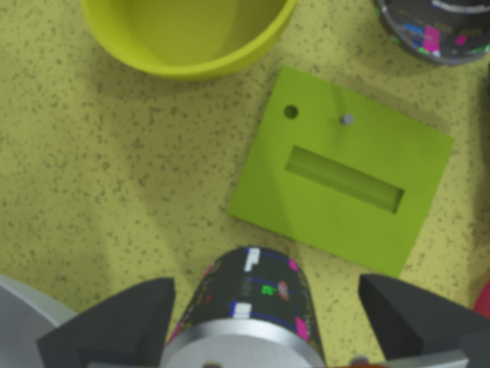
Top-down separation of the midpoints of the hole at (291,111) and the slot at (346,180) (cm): 5
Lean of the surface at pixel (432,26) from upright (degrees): 90
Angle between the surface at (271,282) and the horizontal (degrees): 90
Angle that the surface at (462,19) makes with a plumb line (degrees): 46
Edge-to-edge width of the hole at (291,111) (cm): 1
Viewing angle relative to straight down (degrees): 8
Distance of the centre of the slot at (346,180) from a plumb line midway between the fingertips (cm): 6
